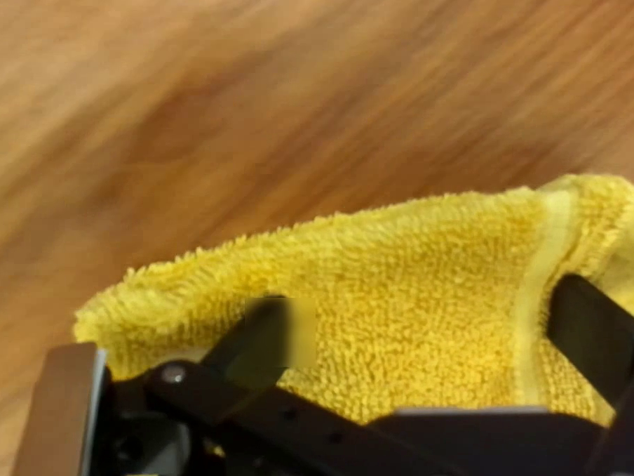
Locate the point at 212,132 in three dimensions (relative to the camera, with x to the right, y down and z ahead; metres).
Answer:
(-0.029, -0.029, 0.144)

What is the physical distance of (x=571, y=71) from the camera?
6.16 inches

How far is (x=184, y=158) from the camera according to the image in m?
0.14

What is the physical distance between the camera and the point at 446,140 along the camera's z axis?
15.6cm

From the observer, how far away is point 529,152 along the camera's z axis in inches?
6.39

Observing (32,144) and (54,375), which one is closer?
(54,375)

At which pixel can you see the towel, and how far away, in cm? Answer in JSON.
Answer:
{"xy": [407, 265], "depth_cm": 14.4}

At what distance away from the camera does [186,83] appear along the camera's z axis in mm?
139

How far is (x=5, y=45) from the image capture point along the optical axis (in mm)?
128

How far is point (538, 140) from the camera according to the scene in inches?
6.36

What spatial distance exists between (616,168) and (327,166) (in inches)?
3.84

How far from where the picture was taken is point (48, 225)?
0.14 meters

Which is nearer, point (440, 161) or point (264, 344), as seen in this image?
point (264, 344)

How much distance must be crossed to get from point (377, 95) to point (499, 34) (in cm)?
4.0

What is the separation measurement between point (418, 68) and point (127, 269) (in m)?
0.10

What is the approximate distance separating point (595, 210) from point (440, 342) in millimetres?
57

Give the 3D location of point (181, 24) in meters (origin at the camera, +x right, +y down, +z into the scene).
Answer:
(-0.035, -0.055, 0.134)

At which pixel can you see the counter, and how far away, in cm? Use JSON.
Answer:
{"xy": [294, 109], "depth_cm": 14.6}

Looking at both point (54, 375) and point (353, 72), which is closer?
point (54, 375)
